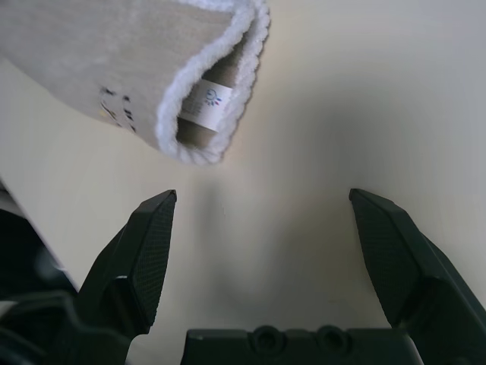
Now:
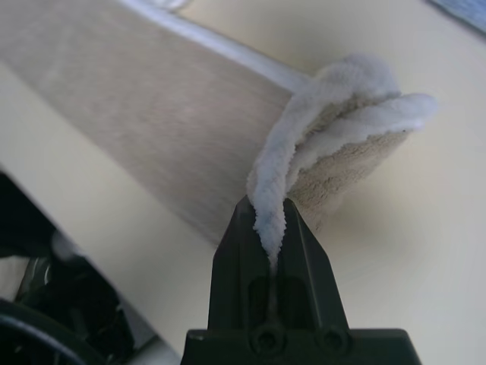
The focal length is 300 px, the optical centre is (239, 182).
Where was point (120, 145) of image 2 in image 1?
[45, 76]
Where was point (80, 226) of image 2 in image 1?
[10, 153]
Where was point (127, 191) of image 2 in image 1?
[45, 110]
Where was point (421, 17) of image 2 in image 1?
out of view
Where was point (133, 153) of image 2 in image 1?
[52, 78]
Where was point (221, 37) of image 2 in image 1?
out of view
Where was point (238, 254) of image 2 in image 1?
on the gripper
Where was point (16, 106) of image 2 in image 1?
out of view
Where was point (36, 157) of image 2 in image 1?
out of view
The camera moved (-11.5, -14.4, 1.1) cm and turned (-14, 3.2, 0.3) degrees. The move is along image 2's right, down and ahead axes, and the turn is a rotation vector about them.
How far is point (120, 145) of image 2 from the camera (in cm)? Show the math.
Match in image 1: (45, 76)
Lens distortion: small
With the camera's turn undone = (45, 76) rotated by (14, -3.2, -0.3) degrees = (-9, -22)
Disparity in y = -22 - 145 = -167 px
Pixels from centre = -22 - 182 = -204 px
Depth = (focal length × move down - pixels from centre × move ahead) / disparity = (300 × (-14.4) - (-204) × 1.1) / (-167) = (-4320 - (-224.4)) / (-167) = -4095.6 / (-167) = 24.5 cm
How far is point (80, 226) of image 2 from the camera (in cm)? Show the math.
Match in image 1: (10, 153)
Lens distortion: small
With the camera's turn undone = (10, 153) rotated by (14, -3.2, -0.3) degrees = (-33, 74)
Disparity in y = 74 - 226 = -152 px
Pixels from centre = 74 - 182 = -108 px
Depth = (focal length × move down - pixels from centre × move ahead) / disparity = (300 × (-14.4) - (-108) × 1.1) / (-152) = (-4320 - (-118.8)) / (-152) = -4201.2 / (-152) = 27.6 cm
